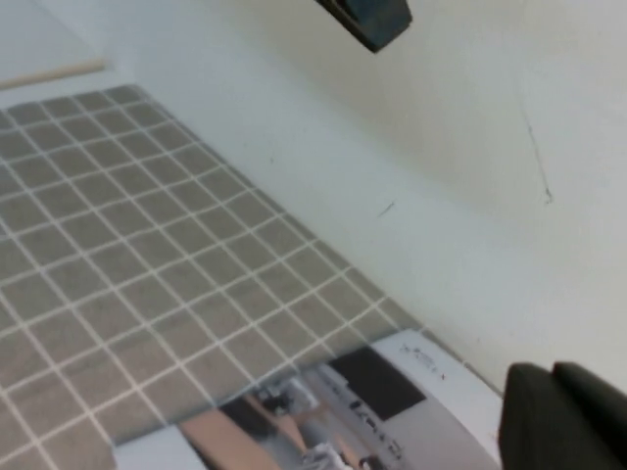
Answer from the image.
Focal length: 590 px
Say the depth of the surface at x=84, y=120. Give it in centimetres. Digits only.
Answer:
70.3
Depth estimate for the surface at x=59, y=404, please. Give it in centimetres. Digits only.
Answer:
43.4
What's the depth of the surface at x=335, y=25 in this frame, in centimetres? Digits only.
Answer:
50.6
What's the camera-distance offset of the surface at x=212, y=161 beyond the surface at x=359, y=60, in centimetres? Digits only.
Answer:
21.0
